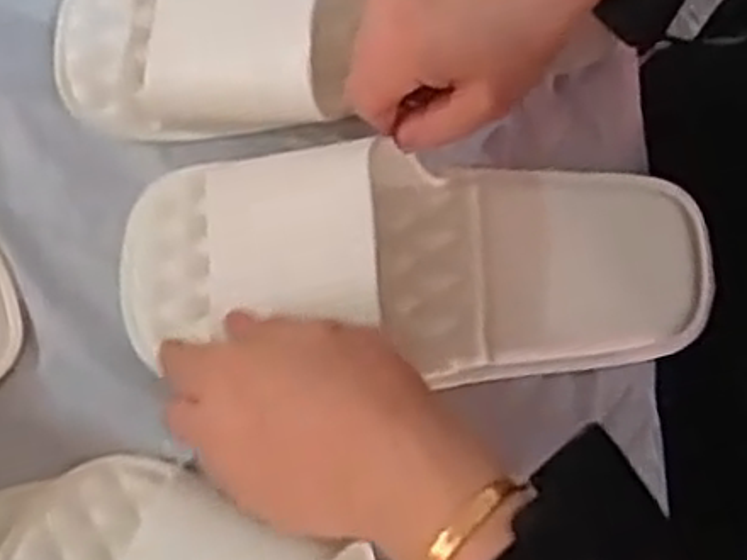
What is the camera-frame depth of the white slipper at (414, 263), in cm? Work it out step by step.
Edges: (122, 245), (713, 282)
Physical span parallel to the image plane: about 26.7 cm
Span in pixels = sqrt((713 - 122)^2 + (282 - 245)^2) = 592 px
Focal length: about 1100 px
Distance = focal length * physical span / span in pixels = 1100 * 26.7 / 592 = 49.6 cm
